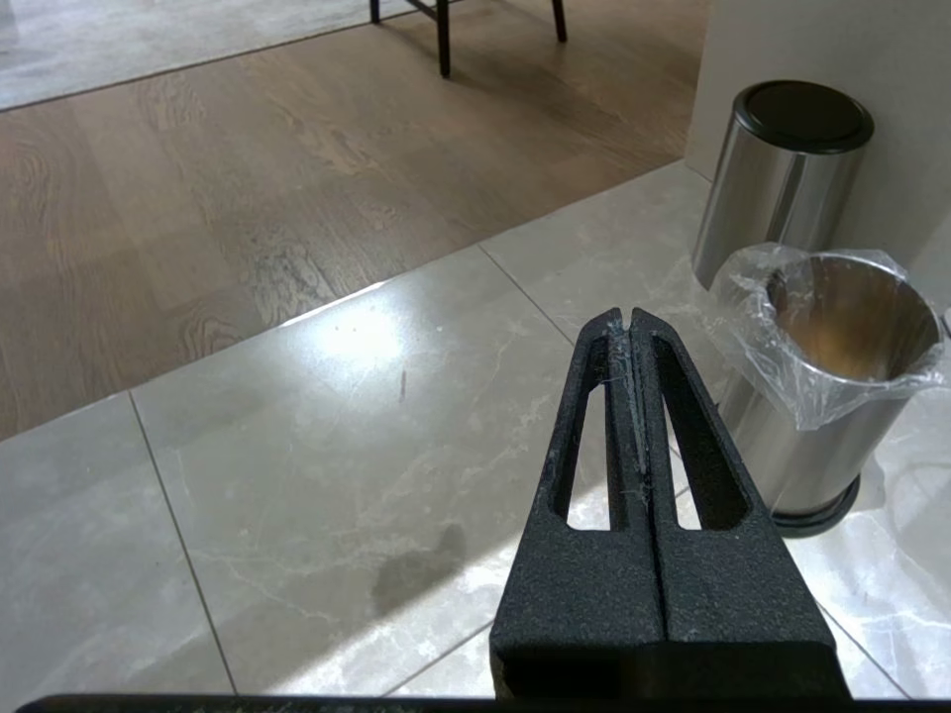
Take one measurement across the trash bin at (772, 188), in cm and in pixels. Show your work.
True size ≈ 19.6 cm
Edge pixels: (716, 173), (841, 208)
Size in pixels = √((841 − 716)² + (208 − 173)²) = 130 px
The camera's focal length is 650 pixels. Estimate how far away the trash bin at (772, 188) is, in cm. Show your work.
Distance = focal length × true size ÷ size in pixels = 650 × 19.6 ÷ 130 = 98.0 cm
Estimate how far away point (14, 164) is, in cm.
136.7
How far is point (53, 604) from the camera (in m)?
0.760
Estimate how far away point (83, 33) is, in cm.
178.8
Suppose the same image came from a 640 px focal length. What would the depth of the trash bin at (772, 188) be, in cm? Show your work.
Distance = focal length × true size ÷ size in pixels = 640 × 19.6 ÷ 130 = 96.5 cm
